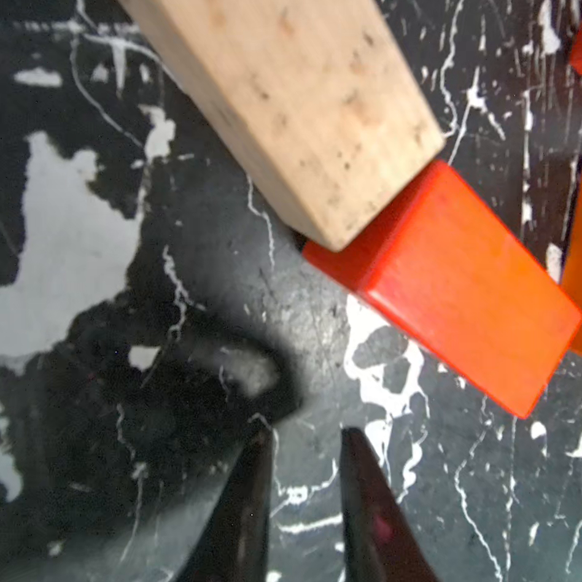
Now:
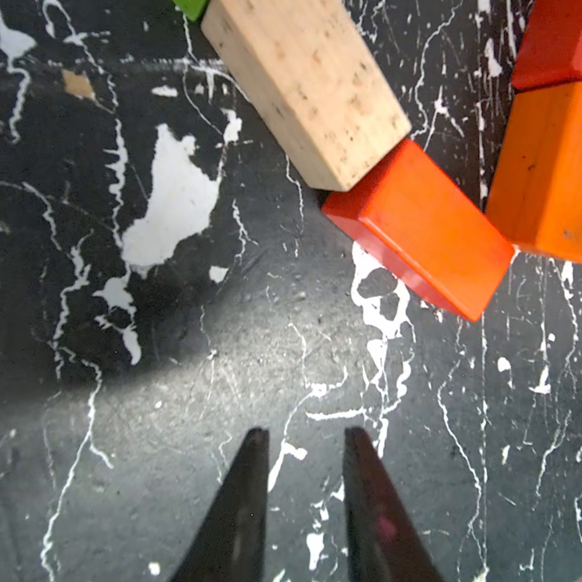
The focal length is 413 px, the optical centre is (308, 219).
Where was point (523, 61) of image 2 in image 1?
out of view
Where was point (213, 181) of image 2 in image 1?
[131, 220]
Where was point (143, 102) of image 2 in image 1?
[0, 96]
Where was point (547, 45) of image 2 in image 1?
out of view
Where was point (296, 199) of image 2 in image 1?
[264, 239]
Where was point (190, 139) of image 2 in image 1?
[87, 155]
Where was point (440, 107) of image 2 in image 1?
[475, 98]
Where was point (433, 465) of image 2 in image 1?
[446, 561]
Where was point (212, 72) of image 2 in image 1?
[121, 46]
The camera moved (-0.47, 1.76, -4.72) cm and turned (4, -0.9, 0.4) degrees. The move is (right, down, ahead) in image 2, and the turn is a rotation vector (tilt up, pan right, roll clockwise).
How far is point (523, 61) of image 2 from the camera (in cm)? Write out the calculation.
Same point in image 1: out of view, so can't triangulate
Estimated depth ≈ 16.7 cm
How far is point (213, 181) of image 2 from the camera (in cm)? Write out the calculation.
Same point in image 1: (131, 220)
Lens distortion: small
With the camera's turn undone = (131, 220) rotated by (-4, 0.9, -0.4) degrees = (138, 250)
Disparity in x = 138 - 213 = -75 px
Pixels from centre = 138 - 308 = -170 px
Depth = (focal length · move right - pixels from centre · move ahead) / disparity = (413 · (-0.47) - (-170) · (-4.72)) / (-75) = (-194.11 - 802.4) / (-75) = -996.51 / (-75) = 13.3 cm
